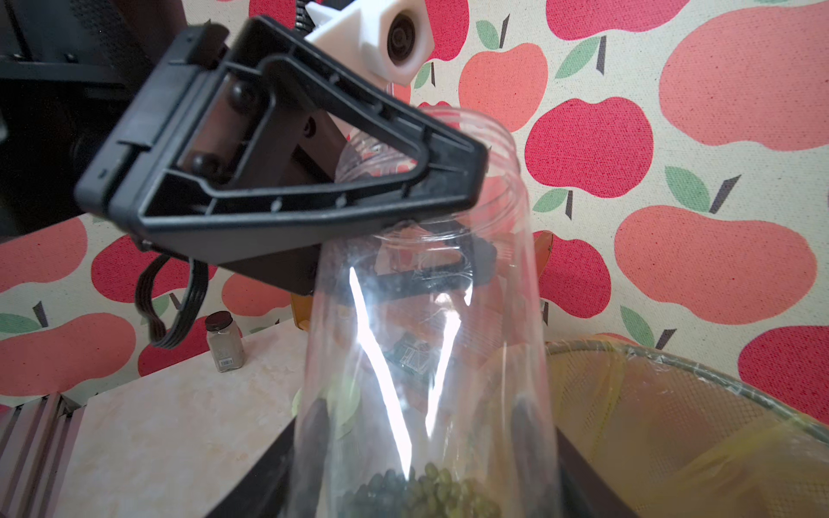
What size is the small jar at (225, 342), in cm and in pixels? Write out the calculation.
Physical span ~ 11.2 cm
Edge pixels: (217, 311), (232, 369)
Span in pixels = sqrt((232 - 217)**2 + (369 - 311)**2) = 60 px
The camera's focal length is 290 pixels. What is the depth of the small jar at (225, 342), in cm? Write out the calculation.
Depth = focal length * physical span / span in pixels = 290 * 11.2 / 60 = 54.1 cm
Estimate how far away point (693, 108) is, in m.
0.359
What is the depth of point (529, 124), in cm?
51.5
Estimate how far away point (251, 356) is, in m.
0.612
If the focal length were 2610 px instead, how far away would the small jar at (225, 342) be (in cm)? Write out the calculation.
Depth = focal length * physical span / span in pixels = 2610 * 11.2 / 60 = 487.2 cm
